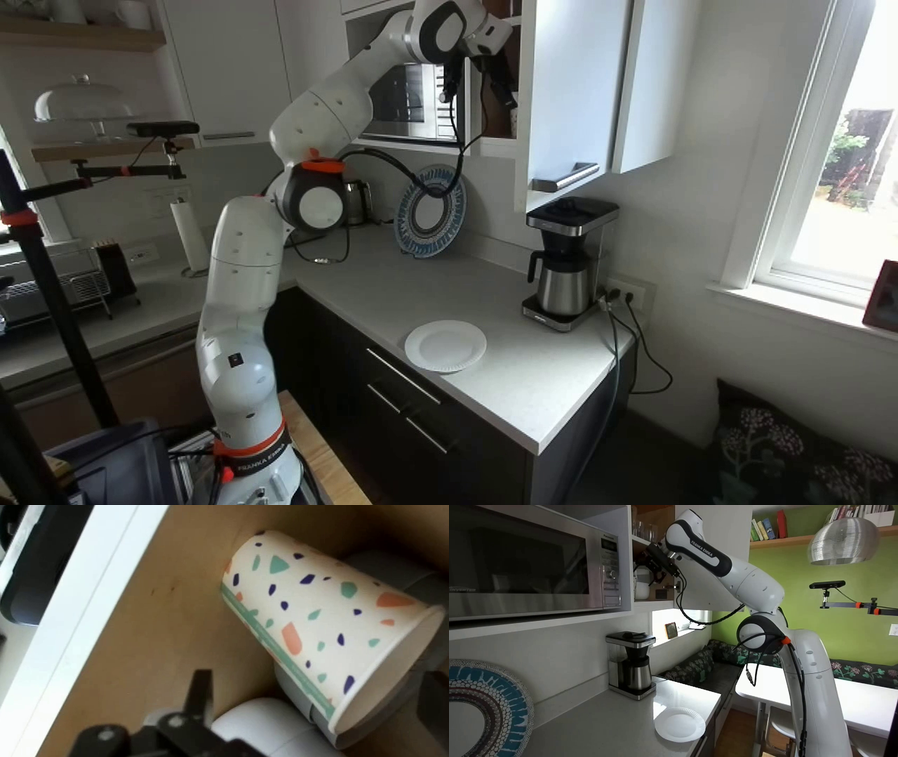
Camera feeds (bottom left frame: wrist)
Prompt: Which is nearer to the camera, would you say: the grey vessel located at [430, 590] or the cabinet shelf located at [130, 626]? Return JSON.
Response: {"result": "cabinet shelf"}

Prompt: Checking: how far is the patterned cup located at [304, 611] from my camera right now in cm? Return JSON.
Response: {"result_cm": 20.2}

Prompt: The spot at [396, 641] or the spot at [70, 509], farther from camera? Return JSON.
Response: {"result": "spot at [70, 509]"}

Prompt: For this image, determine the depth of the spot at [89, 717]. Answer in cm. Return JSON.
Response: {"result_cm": 25.0}

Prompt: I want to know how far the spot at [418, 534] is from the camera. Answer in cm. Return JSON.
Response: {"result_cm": 23.7}

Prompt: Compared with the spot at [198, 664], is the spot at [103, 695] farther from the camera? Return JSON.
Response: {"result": false}

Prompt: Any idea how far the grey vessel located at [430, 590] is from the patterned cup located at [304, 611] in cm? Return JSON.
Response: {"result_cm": 13.8}

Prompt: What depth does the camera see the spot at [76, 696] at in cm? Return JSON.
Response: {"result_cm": 23.0}

